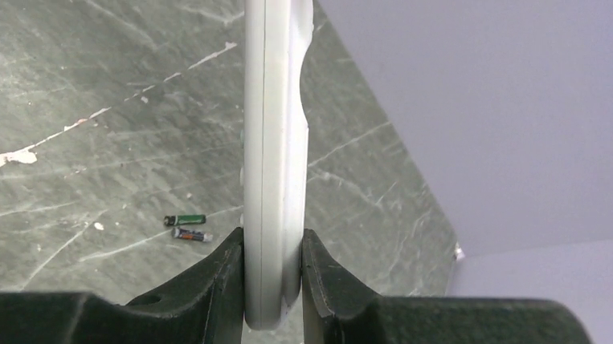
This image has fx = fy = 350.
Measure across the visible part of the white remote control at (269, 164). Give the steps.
True size ≈ 2.2 cm
Edges: (244, 164), (306, 165)
Size in the image = √((306 - 244)² + (165 - 164)²) = 62 px
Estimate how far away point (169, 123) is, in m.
0.38
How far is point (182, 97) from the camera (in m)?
0.40
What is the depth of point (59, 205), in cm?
28.9
